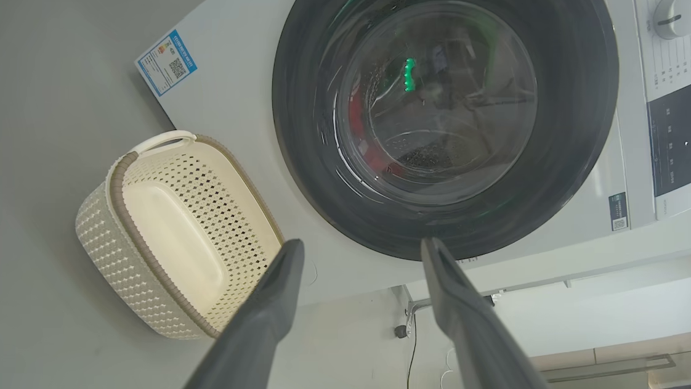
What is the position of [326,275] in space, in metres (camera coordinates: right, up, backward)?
(-0.038, -0.162, -0.596)

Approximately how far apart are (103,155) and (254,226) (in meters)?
0.25

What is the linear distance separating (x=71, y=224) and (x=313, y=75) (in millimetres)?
386

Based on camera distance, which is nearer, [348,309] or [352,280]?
[352,280]

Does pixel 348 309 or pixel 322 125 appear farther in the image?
pixel 348 309

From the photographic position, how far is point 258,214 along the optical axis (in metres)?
0.53

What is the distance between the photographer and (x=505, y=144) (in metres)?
0.45

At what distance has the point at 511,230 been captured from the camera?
1.466 feet

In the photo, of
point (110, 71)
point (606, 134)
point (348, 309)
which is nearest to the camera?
point (606, 134)

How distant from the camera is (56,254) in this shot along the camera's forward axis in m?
0.37

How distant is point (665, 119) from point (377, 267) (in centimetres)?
48.6

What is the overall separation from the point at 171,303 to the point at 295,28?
37.6cm

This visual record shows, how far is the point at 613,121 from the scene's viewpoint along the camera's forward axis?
1.295 feet

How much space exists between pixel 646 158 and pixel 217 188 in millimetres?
655

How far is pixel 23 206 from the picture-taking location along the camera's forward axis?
0.36 metres

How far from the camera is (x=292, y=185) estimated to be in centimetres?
53.1

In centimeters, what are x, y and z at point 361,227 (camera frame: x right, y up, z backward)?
(2.8, -5.5, -50.1)

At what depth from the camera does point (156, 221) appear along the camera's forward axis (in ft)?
1.67

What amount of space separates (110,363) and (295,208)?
1.105 ft

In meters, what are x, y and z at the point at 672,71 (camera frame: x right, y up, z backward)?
(0.434, 0.165, -0.374)

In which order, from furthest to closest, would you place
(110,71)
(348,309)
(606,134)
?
1. (348,309)
2. (110,71)
3. (606,134)

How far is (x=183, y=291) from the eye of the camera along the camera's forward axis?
0.51 meters
